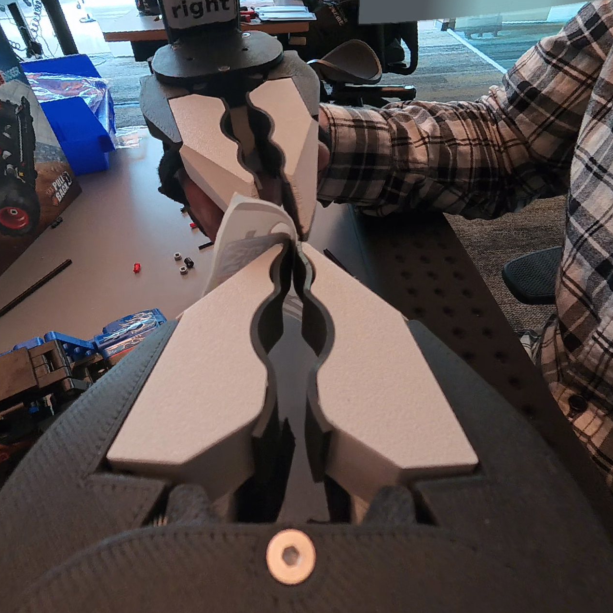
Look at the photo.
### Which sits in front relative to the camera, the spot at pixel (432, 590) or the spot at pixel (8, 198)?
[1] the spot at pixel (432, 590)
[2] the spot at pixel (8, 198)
1

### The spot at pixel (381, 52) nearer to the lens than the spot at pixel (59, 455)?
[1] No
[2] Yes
1

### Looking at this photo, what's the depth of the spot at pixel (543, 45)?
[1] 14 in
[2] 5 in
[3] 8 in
1

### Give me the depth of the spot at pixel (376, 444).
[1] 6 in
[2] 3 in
2

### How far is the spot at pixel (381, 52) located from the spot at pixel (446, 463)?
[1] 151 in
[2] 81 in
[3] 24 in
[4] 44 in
2

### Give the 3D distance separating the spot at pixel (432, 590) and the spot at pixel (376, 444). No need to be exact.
1 in

